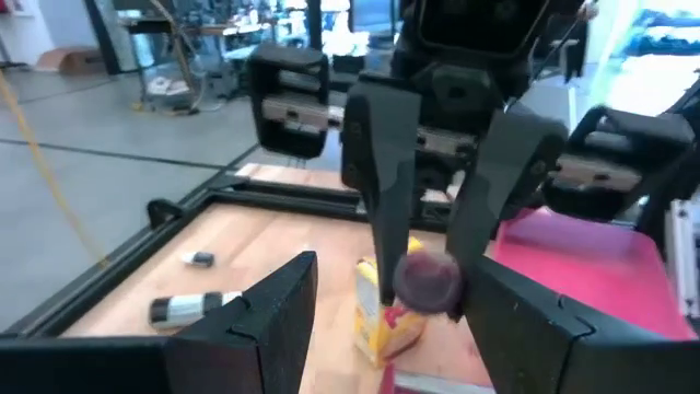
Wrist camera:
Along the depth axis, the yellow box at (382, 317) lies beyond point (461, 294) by 23 cm.
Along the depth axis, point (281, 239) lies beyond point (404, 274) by 47 cm.
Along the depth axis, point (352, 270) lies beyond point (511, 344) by 42 cm.
